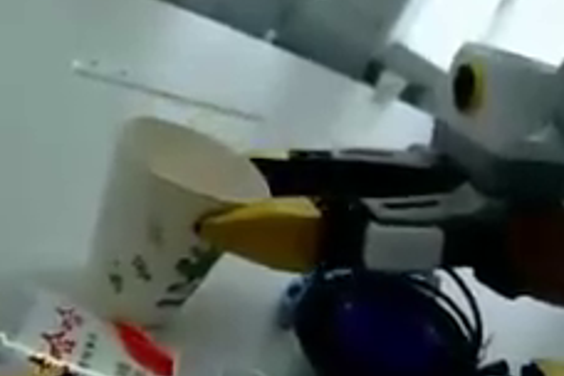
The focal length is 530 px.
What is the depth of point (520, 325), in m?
0.482
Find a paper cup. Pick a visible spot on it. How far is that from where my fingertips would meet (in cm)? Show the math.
Where the fingertips would meet: at (272, 355), depth ≈ 12.4 cm
Paper cup: at (134, 260), depth ≈ 21.6 cm
Ahead = object depth - fingertip depth = 21.6 - 12.4 = 9.2 cm
Right of the fingertips ≈ -6.1 cm
Down from the fingertips ≈ -0.4 cm
Distance = sqrt(ahead^2 + right^2 + down^2) = sqrt(9.2^2 + (-6.1)^2 + (-0.4)^2) = 11.0 cm
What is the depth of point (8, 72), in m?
0.400
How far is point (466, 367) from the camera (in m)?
0.256
